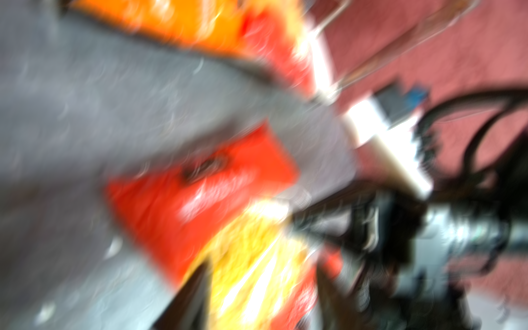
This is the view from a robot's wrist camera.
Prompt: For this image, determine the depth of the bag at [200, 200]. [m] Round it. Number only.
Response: 0.16

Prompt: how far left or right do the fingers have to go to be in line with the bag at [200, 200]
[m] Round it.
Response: 0.05 to the left

